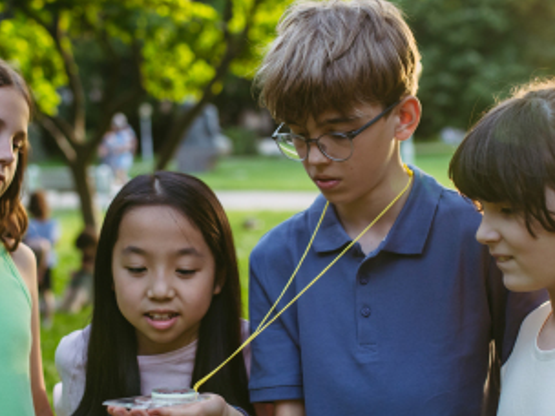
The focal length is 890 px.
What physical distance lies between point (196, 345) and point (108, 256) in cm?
30

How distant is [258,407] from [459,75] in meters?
36.2

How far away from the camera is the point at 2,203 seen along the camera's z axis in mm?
2207

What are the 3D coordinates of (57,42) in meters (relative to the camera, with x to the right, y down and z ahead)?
(-1.91, -1.43, 7.83)

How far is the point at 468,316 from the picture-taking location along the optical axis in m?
1.84

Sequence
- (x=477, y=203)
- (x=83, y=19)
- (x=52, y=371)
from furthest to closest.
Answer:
1. (x=83, y=19)
2. (x=52, y=371)
3. (x=477, y=203)

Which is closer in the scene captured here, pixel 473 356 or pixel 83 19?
pixel 473 356

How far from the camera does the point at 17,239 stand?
2217mm

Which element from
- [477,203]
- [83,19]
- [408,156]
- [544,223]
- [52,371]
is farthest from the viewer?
[408,156]

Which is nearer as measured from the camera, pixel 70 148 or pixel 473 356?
pixel 473 356

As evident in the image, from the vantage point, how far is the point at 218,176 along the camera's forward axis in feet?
86.0

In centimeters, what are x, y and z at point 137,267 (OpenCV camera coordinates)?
(-31, 13, 198)

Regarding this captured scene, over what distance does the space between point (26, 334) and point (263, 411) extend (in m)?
0.61

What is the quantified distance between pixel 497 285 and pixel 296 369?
1.52 ft

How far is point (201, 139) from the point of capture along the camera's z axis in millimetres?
28365

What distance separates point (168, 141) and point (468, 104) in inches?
1197

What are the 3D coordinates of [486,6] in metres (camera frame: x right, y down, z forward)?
(8.24, -7.92, 35.75)

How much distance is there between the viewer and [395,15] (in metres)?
1.95

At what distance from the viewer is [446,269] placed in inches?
73.1

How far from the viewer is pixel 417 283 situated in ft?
6.09

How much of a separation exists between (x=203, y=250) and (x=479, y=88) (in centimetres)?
3429

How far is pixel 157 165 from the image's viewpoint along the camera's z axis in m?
7.29

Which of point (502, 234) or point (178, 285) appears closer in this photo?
point (502, 234)
